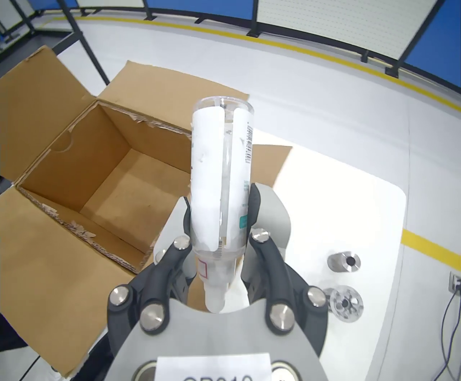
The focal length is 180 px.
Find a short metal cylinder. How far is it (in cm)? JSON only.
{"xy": [344, 261], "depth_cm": 30.8}
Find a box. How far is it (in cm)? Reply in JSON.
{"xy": [72, 158], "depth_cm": 37.1}
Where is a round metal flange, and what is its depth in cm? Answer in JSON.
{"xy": [345, 302], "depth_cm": 28.5}
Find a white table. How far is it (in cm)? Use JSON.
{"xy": [342, 188], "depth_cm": 42.1}
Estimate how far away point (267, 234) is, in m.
0.088
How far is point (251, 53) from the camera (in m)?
1.749
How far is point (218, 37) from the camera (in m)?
1.894
